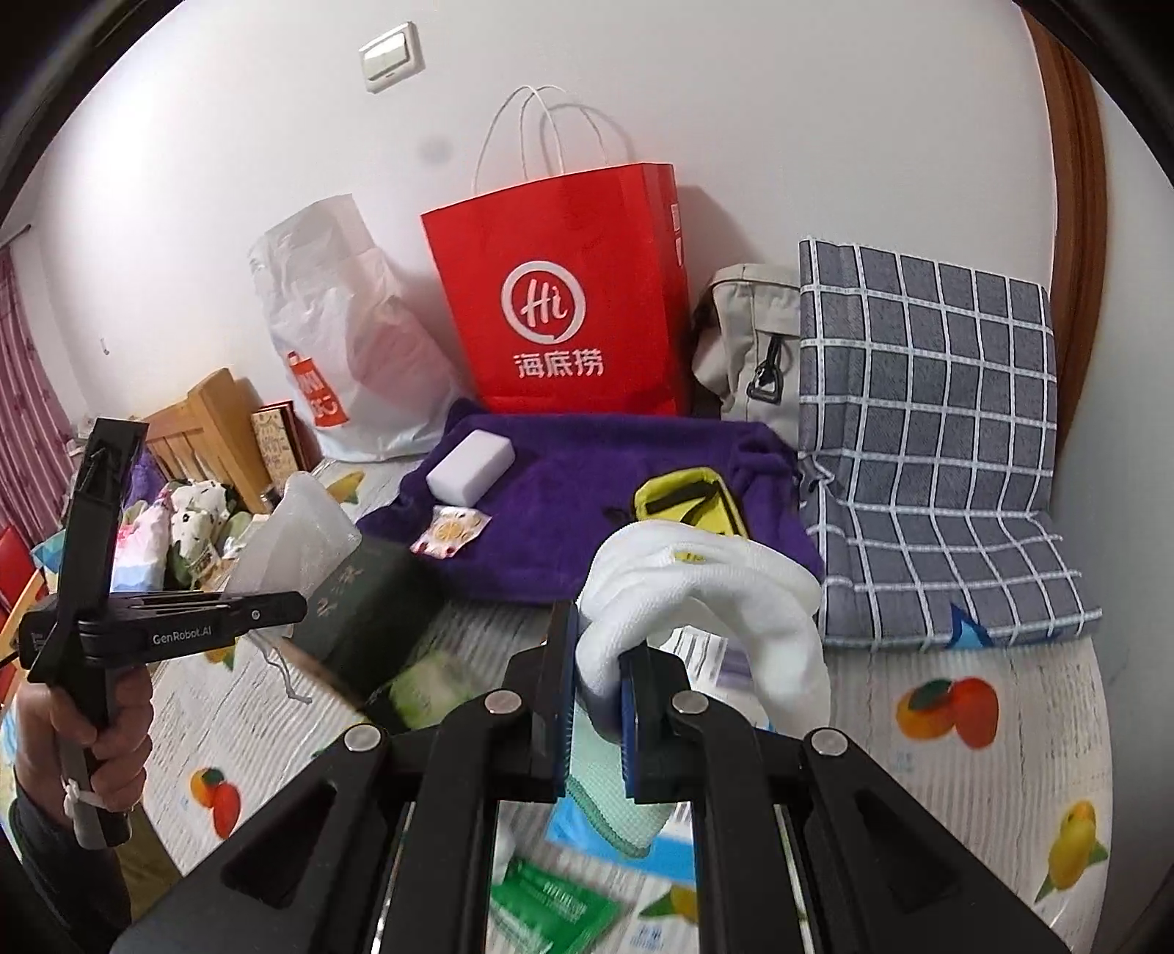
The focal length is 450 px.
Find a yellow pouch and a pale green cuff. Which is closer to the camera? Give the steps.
Yellow pouch: pixel (690, 503), depth ≈ 33.9 cm
Pale green cuff: pixel (610, 800), depth ≈ 10.8 cm
Compare the depths: 10.8 < 33.9
Closer to the camera: pale green cuff
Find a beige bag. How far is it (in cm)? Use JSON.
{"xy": [756, 346], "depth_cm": 38.1}
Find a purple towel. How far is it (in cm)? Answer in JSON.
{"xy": [588, 478], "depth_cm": 42.8}
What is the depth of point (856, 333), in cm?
27.9
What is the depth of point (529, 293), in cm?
39.2
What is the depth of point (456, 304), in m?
0.424
